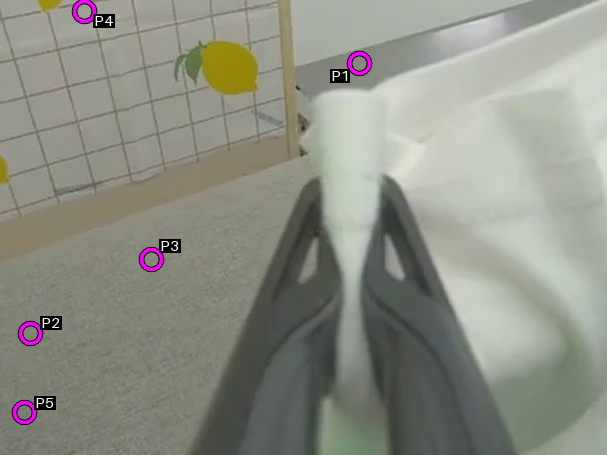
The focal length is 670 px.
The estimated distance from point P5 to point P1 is 102.4 cm.
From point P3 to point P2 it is 7.4 cm.
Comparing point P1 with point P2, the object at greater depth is point P1.
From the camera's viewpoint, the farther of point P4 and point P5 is point P4.
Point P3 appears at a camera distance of 38.7 cm.
